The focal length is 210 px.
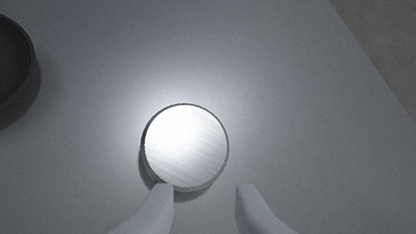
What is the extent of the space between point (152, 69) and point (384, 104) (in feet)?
1.146

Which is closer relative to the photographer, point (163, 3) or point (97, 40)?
point (97, 40)

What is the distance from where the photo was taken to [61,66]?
228 millimetres

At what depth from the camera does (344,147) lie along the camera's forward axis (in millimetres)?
285

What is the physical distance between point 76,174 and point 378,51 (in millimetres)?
615

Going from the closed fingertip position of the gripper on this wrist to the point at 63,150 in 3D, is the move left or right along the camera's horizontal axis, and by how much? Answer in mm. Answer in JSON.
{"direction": "left", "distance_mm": 136}

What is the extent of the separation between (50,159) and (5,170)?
3.4cm

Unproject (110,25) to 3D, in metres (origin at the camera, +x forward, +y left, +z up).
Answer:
(0.258, 0.117, 0.110)

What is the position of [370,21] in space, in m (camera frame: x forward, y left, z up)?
(0.475, -0.361, 0.213)

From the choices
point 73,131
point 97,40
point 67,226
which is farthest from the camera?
point 97,40

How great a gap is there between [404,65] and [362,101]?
0.785ft

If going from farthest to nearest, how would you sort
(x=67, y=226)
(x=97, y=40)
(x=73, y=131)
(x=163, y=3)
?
(x=163, y=3) → (x=97, y=40) → (x=73, y=131) → (x=67, y=226)

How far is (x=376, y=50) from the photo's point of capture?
48.5 cm

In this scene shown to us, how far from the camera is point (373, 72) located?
347mm

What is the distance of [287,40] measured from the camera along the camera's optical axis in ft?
1.058

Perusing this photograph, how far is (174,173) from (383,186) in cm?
27.9

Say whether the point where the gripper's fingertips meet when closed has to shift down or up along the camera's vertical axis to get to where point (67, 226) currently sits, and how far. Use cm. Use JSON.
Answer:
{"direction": "down", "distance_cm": 5.7}

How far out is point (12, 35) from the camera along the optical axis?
0.688 ft

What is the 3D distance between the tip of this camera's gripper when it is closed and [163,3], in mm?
276

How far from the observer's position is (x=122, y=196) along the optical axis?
0.204 metres

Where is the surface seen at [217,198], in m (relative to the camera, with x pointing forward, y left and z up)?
(0.225, -0.011, -0.086)

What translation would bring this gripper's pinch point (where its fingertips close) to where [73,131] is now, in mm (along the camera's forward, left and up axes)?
(116, 131, 24)

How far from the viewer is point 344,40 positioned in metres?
0.354

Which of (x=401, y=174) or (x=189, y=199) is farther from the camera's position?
(x=401, y=174)

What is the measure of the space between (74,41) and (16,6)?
0.238ft

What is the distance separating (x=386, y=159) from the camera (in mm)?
297

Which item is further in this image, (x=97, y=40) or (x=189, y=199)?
(x=97, y=40)
